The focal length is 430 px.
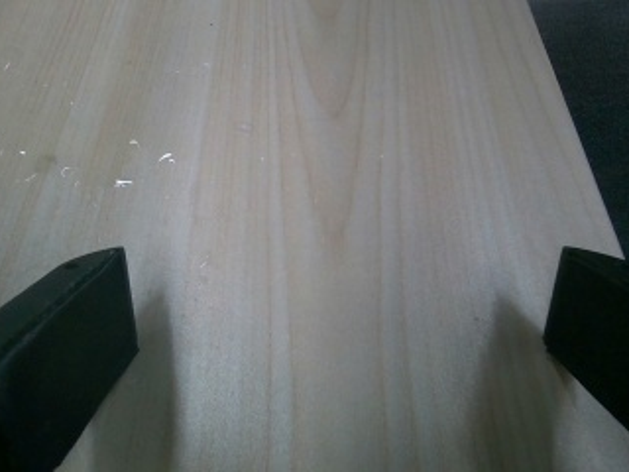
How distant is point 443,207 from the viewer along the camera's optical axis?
115mm

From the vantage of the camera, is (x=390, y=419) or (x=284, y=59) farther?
(x=284, y=59)

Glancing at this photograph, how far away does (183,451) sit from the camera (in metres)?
0.085

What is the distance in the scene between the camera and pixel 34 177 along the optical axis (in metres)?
0.112

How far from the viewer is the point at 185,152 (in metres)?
0.119

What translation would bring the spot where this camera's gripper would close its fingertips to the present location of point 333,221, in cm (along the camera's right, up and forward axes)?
(0.0, 1.1, -0.3)

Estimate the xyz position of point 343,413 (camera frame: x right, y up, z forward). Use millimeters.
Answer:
(6, -38, 90)

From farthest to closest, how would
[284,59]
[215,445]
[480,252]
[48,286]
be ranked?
1. [284,59]
2. [480,252]
3. [215,445]
4. [48,286]

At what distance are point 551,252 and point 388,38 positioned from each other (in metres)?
0.086

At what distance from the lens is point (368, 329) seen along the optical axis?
3.88 inches

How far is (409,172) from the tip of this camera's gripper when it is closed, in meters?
0.033

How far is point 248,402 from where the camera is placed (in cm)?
9.0

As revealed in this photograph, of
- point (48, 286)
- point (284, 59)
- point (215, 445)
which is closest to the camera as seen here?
point (48, 286)

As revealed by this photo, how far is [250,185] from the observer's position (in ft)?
0.376

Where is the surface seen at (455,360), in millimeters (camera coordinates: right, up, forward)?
(31, -28, 96)

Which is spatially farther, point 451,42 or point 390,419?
point 451,42

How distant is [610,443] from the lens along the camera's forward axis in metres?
0.091

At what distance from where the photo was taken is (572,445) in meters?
0.090

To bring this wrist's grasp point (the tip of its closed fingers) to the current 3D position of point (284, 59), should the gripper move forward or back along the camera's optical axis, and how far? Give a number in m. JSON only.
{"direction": "forward", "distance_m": 0.023}

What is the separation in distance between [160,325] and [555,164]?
0.114 metres

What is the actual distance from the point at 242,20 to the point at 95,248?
92 millimetres

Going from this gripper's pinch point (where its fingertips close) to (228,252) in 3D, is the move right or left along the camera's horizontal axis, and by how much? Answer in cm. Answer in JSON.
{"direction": "left", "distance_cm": 2.6}

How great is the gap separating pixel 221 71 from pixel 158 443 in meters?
0.106

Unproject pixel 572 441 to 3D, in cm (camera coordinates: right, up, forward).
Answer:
(5.4, -4.3, 9.0)

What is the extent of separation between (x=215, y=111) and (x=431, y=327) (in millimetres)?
85

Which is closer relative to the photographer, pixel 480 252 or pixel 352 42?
pixel 480 252

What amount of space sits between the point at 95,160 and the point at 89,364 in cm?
6.9
